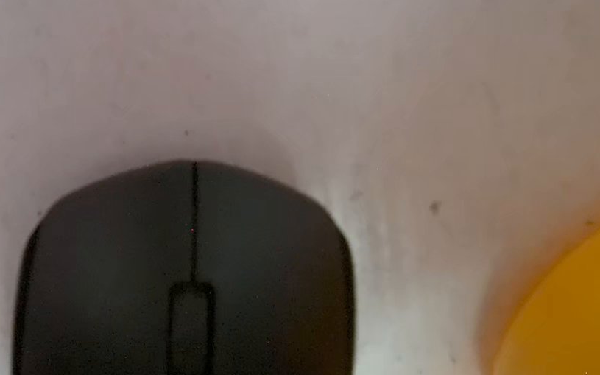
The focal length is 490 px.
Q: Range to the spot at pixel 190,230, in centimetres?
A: The camera is 7.1 cm from the spot at pixel 190,230.
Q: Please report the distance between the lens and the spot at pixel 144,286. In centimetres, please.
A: Maybe 7.1 cm.
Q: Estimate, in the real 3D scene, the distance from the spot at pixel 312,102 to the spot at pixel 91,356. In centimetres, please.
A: Close to 5.2 cm.
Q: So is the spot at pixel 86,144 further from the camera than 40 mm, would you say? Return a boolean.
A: True
